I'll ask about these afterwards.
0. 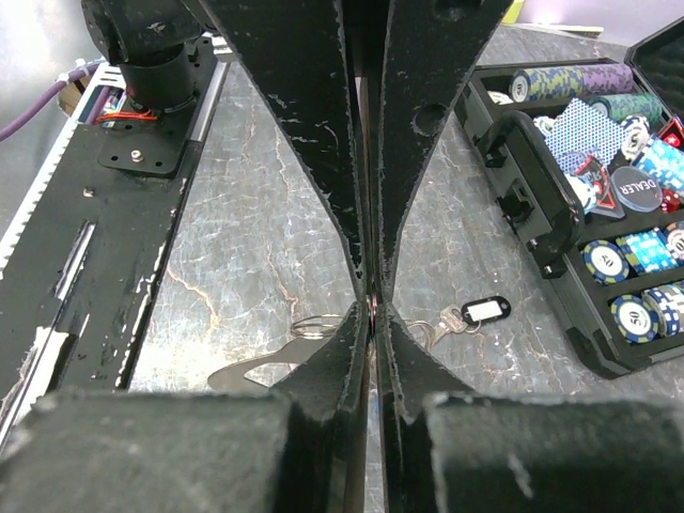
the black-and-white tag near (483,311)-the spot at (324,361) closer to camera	The spot at (324,361)
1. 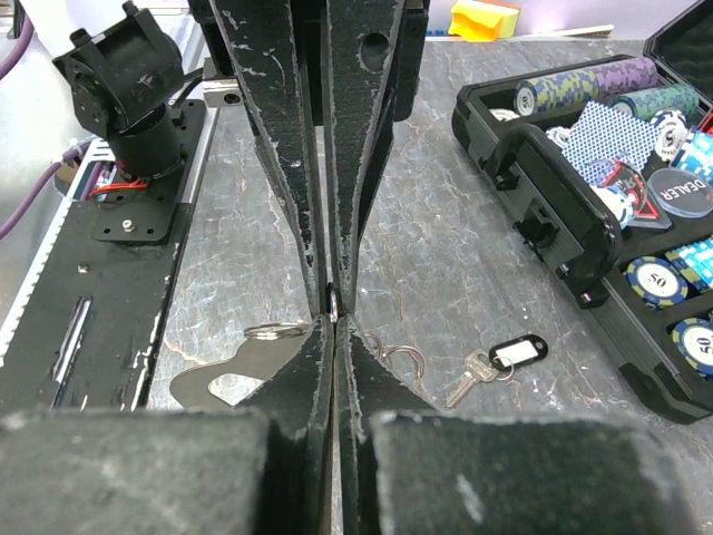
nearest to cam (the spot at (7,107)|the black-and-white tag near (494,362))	The black-and-white tag near (494,362)
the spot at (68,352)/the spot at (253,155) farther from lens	The spot at (253,155)
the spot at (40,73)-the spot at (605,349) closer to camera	The spot at (605,349)
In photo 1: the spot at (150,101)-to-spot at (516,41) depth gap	22.8 centimeters
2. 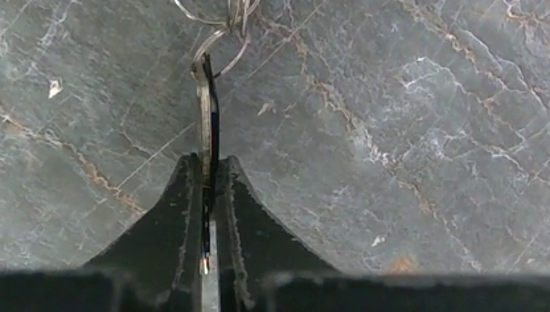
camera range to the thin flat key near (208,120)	15.1 centimeters
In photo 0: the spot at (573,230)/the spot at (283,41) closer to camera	The spot at (283,41)
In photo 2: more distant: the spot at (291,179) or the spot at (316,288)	The spot at (291,179)
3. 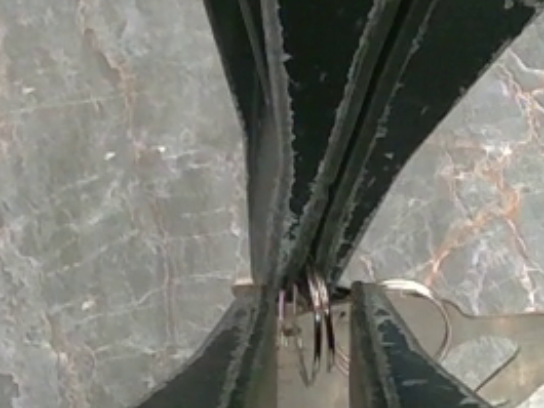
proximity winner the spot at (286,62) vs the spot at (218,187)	The spot at (286,62)
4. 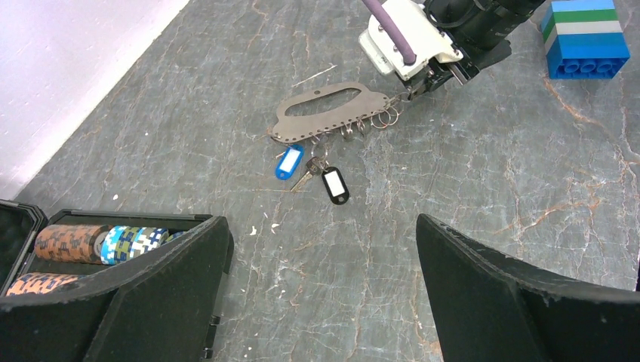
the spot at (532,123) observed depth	36.5 centimeters
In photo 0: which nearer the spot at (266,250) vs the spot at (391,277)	The spot at (391,277)
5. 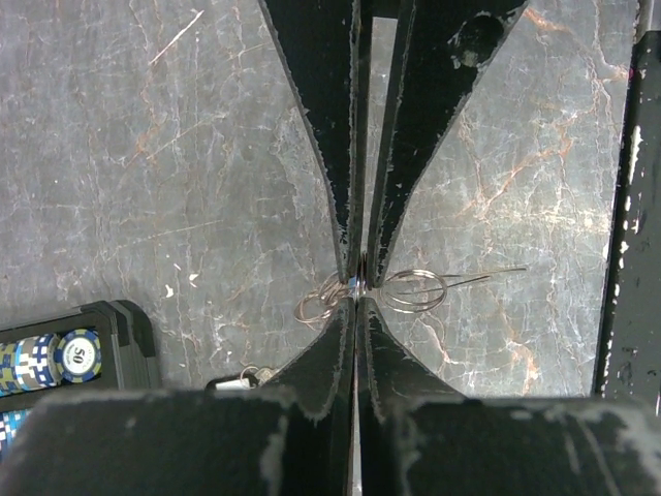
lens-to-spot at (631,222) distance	32.1 centimeters
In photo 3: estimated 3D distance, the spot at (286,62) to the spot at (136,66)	33.2 centimeters
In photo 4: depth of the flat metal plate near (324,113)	41.7 centimeters
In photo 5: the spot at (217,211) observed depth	39.2 centimeters
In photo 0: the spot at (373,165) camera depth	11.6 centimeters
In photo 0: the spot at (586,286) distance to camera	35.3 centimeters
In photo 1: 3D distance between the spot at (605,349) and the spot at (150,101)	39.9 centimeters
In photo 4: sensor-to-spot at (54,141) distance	48.0 centimeters
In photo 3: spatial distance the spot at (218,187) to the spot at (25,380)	11.4 centimeters
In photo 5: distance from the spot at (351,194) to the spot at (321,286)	26.4 centimeters
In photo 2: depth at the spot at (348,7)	15.7 centimeters
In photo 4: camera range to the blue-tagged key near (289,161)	39.3 centimeters
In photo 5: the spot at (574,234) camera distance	33.0 centimeters
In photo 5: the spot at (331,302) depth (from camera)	36.5 centimeters
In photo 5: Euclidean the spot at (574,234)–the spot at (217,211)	29.2 centimeters
